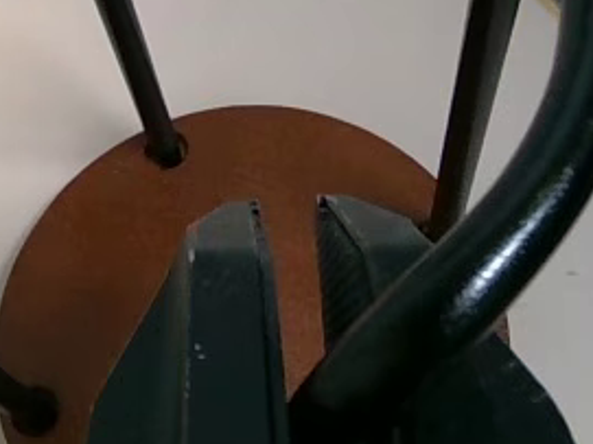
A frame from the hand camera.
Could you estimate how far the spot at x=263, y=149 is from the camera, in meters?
0.197 meters

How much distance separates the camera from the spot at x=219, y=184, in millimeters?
194 millimeters

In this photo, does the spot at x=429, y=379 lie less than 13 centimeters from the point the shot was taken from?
yes

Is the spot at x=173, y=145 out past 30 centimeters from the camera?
no

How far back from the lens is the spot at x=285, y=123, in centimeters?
19.9 centimeters

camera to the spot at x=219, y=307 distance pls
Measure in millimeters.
73 millimeters

